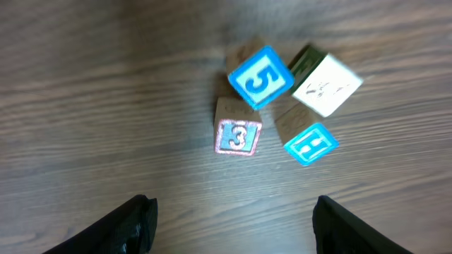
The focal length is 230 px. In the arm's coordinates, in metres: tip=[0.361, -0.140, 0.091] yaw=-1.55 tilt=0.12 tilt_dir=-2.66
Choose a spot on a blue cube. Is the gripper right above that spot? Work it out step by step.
Blue cube: at (261, 80)
Spot straight below the gripper: (220, 125)
Error right in the image ≈ 0.024 m
Error up in the image ≈ 0.032 m
Image right, in the arm's axes = (cos(yaw), sin(yaw)) = (cos(-1.55), sin(-1.55)) = (0.021, -1.000)
Image up, in the arm's axes = (-sin(yaw), cos(yaw)) = (1.000, 0.021)
Move = error right · image right + error up · image up = 0.024 · (0.021, -1.000) + 0.032 · (1.000, 0.021) = (0.033, -0.023) m
New position = tip + move = (0.361, -0.140) + (0.033, -0.023) = (0.394, -0.163) m
Distance to move = √(0.033² + (-0.023)²) = 0.040 m
Lined up (within 0.02 m)? 0.040 ≥ 0.02, so no
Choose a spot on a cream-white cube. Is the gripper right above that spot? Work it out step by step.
Cream-white cube: at (327, 81)
Spot straight below the gripper: (220, 125)
Error right in the image ≈ 0.064 m
Error up in the image ≈ 0.031 m
Image right, in the arm's axes = (cos(yaw), sin(yaw)) = (cos(-1.55), sin(-1.55)) = (0.021, -1.000)
Image up, in the arm's axes = (-sin(yaw), cos(yaw)) = (1.000, 0.021)
Move = error right · image right + error up · image up = 0.064 · (0.021, -1.000) + 0.031 · (1.000, 0.021) = (0.032, -0.063) m
New position = tip + move = (0.361, -0.140) + (0.032, -0.063) = (0.393, -0.203) m
Distance to move = √(0.032² + (-0.063)²) = 0.071 m
Lined up (within 0.02 m)? 0.071 ≥ 0.02, so no
